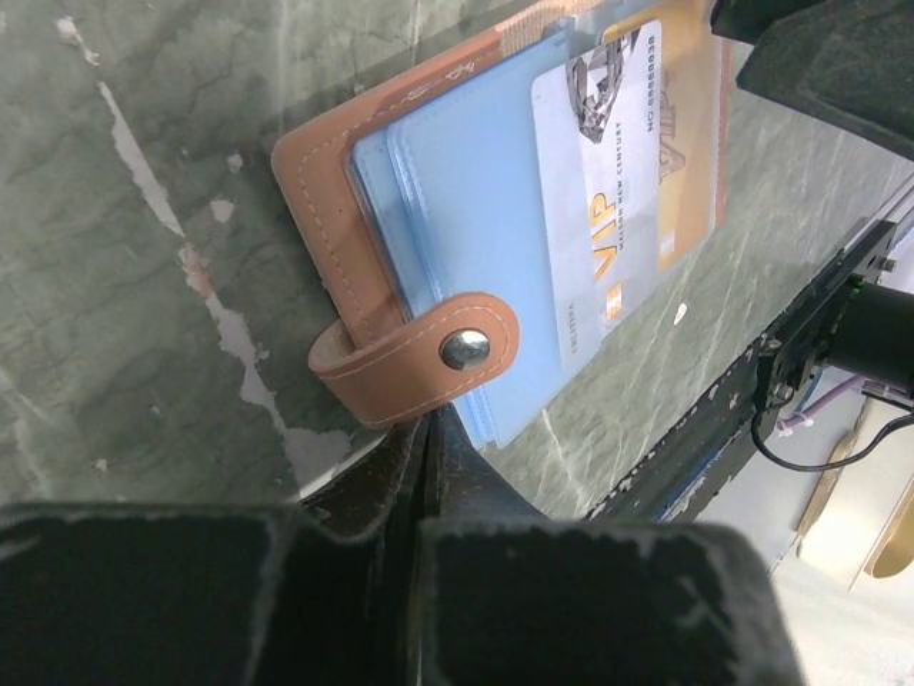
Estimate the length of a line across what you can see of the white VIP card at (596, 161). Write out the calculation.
True size ≈ 8.7 cm
Opposite edges: (596, 49), (596, 350)
Apparent size = 350 − 49 = 301 px
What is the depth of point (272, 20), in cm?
9.5
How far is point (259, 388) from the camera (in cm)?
11.9
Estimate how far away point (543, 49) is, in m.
0.123
